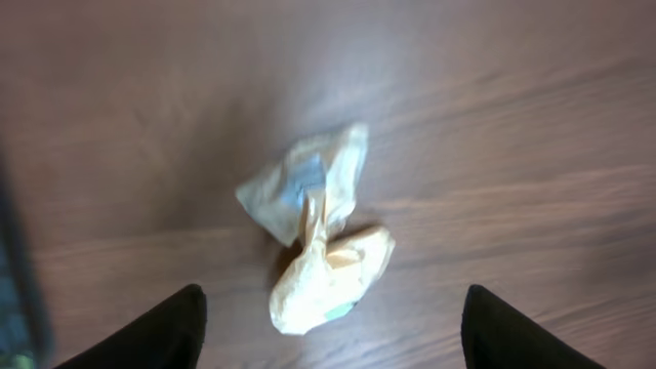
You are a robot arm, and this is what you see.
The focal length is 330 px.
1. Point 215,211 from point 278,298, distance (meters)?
0.109 metres.
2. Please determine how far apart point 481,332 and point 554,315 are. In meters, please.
0.414 metres.
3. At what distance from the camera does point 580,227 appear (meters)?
0.383 metres.
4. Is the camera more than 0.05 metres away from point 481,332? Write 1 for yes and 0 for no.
1
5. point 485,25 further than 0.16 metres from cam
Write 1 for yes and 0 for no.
1
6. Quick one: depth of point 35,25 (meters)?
0.295 metres.
